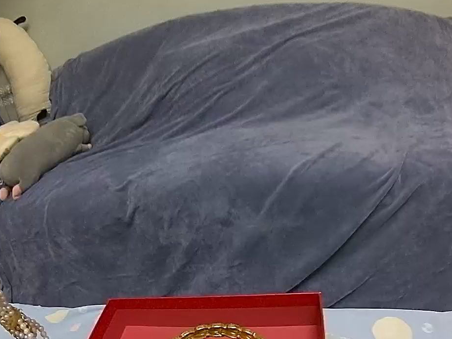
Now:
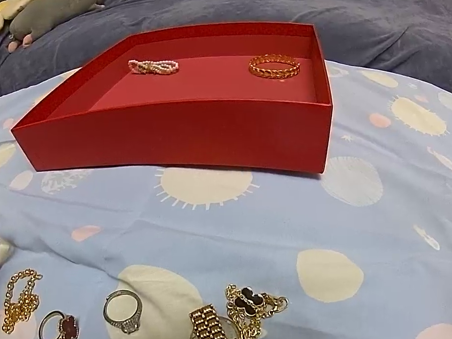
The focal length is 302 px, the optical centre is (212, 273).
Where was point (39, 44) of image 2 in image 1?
[29, 199]
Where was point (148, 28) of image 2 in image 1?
[135, 196]
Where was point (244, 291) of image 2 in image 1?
out of view
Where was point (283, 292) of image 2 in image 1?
out of view
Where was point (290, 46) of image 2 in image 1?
[292, 317]
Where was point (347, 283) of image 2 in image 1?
out of view
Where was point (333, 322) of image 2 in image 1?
out of view
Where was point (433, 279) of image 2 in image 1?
out of view
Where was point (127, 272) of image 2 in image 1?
out of view
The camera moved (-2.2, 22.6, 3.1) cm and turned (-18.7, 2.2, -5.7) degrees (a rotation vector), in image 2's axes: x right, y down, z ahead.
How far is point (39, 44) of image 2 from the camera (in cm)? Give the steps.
In image 1: (29, 199)
Lens distortion: too large to triangulate
Depth by eye ≈ 70.5 cm
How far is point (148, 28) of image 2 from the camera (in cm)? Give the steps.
In image 1: (135, 196)
Lens distortion: too large to triangulate
Depth by eye ≈ 62.4 cm
